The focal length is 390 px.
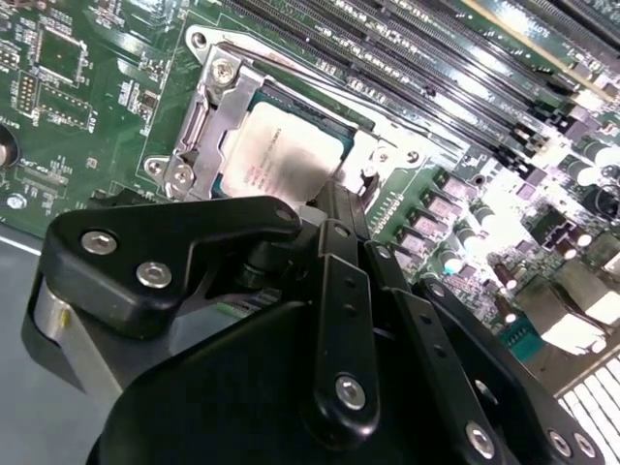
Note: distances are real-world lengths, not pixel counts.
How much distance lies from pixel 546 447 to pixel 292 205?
0.117m

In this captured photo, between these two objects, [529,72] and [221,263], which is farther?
[529,72]

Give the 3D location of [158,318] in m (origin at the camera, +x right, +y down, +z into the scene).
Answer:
(-0.028, 0.017, 0.071)

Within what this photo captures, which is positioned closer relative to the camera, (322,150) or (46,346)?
(46,346)

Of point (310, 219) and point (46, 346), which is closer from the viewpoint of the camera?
point (46, 346)

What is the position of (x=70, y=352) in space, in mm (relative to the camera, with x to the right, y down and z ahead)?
(-47, 24, 74)

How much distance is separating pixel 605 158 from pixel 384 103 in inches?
3.63

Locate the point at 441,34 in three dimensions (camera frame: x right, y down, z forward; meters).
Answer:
(0.047, -0.069, 0.136)

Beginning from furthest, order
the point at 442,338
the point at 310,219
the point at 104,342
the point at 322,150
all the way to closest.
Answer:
the point at 322,150, the point at 310,219, the point at 442,338, the point at 104,342

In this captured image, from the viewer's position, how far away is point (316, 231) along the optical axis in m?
0.125

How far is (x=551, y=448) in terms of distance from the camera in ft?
0.256

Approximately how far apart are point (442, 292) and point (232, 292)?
2.62 inches

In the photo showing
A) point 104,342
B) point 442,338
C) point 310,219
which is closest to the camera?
point 104,342

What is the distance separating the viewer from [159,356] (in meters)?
0.072

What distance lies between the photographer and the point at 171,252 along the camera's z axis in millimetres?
81

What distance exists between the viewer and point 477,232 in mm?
179

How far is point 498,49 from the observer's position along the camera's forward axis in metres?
0.138

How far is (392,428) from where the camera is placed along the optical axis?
0.232 ft

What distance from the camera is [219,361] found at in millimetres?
68

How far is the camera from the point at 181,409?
0.057 metres

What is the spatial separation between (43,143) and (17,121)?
0.47 inches

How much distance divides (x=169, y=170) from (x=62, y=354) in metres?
0.099
